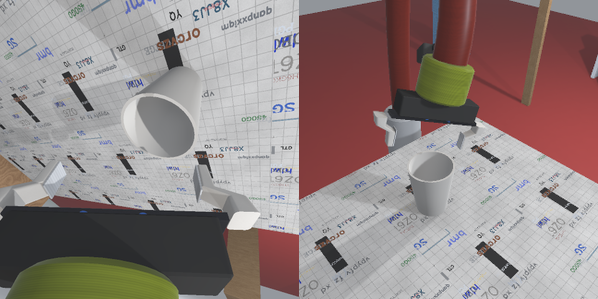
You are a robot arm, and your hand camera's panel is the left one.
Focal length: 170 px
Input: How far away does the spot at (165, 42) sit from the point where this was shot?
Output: 19.9 centimeters
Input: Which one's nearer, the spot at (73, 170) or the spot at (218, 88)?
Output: The spot at (218, 88)
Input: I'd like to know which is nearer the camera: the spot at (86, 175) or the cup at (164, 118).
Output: The cup at (164, 118)
